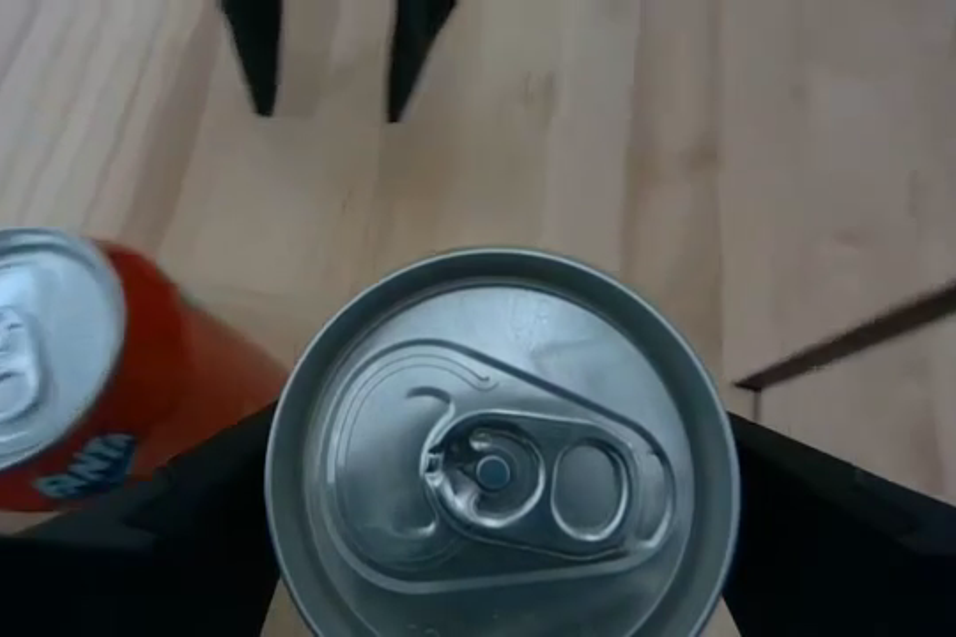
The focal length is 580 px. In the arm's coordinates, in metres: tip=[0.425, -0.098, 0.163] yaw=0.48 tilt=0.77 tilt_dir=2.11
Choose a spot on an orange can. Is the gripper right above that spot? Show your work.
Orange can: pixel (0, 361)
Spot straight below the gripper: (493, 424)
Offset right in the image ≈ -0.114 m
Offset up in the image ≈ 0.019 m
Image right, in the arm's axes = (cos(yaw), sin(yaw)) = (cos(0.48), sin(0.48)) = (0.887, 0.462)
Image up, in the arm's axes = (-sin(yaw), cos(yaw)) = (-0.462, 0.887)
Move = offset right · image right + offset up · image up = -0.114 · (0.887, 0.462) + 0.019 · (-0.462, 0.887) = (-0.110, -0.036) m
New position = tip + move = (0.425, -0.098) + (-0.110, -0.036) = (0.315, -0.134) m
Distance to move = √((-0.110)² + (-0.036)²) = 0.116 m
Lined up (within 0.02 m)? 0.116 ≥ 0.02, so no
